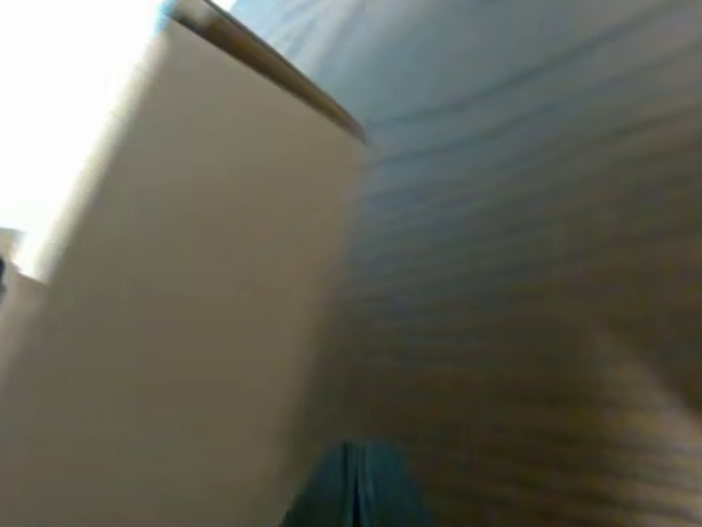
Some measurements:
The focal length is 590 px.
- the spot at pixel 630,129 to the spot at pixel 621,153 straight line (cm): 0.5
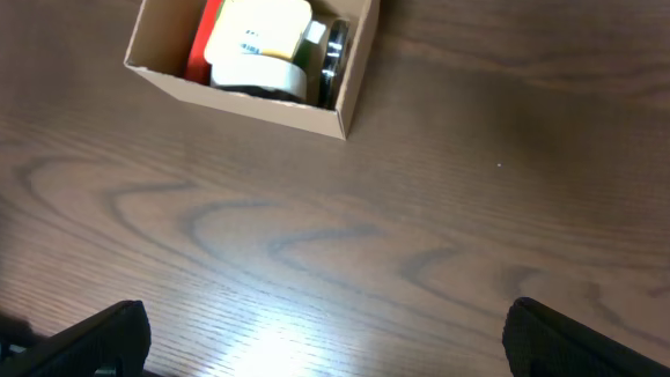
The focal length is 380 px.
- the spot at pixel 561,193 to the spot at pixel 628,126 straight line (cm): 9.3
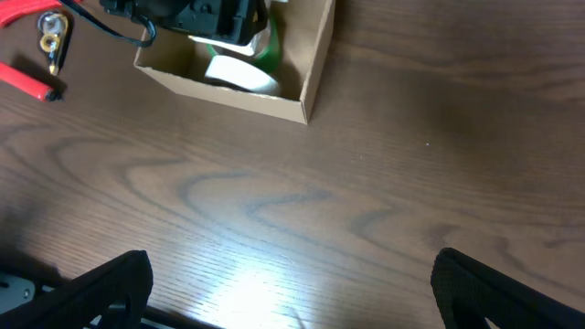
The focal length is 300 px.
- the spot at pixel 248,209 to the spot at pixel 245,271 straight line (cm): 7.9
